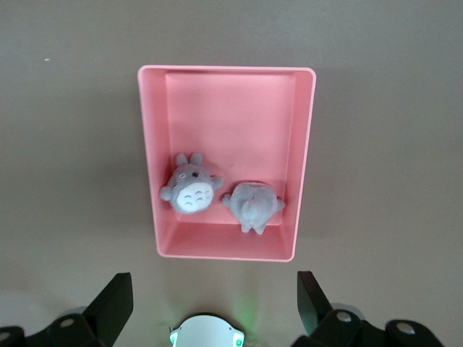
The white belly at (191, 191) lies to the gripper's left.
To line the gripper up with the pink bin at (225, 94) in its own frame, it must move 16 centimetres up.
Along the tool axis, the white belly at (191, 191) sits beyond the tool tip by 32 centimetres.
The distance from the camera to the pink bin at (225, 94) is 48 centimetres.
